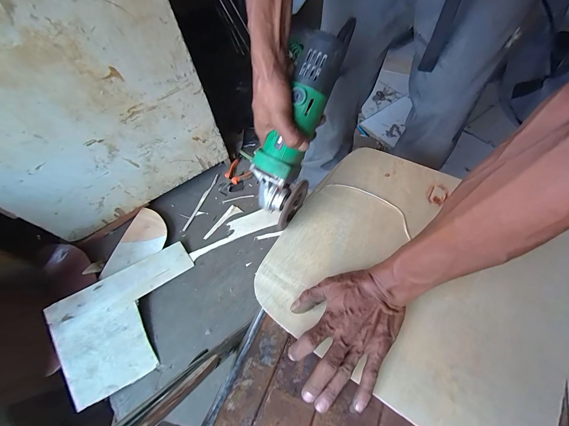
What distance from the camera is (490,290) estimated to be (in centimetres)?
35.3

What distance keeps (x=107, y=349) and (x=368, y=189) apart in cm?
77.4

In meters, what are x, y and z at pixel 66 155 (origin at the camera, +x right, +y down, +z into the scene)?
(-0.553, -0.146, 0.667)

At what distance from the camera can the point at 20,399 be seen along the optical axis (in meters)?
0.622

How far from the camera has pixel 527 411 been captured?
28.2 centimetres

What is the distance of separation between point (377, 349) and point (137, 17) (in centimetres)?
77.1

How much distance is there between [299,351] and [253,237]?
59.6cm

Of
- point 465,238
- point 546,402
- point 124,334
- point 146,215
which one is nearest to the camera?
point 465,238

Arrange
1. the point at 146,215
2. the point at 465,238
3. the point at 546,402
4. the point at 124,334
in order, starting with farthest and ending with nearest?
the point at 146,215 → the point at 124,334 → the point at 546,402 → the point at 465,238

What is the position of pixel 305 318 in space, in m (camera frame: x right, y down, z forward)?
(0.029, 0.143, 0.349)

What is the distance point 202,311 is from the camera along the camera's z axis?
77.2cm

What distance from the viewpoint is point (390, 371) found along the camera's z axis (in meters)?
0.315

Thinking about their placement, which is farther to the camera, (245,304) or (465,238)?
(245,304)

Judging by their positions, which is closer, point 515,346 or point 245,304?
point 515,346

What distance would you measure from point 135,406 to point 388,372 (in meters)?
0.662

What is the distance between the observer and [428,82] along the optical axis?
48.9 cm

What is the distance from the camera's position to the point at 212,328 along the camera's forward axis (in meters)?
0.744

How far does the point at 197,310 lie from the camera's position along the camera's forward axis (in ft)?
2.541

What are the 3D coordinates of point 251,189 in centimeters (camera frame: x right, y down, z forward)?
(-12.6, -9.0, 98.7)

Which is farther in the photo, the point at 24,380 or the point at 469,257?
the point at 24,380

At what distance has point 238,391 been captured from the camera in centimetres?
31.3

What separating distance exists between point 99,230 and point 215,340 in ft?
1.816

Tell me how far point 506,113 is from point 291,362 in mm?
1265
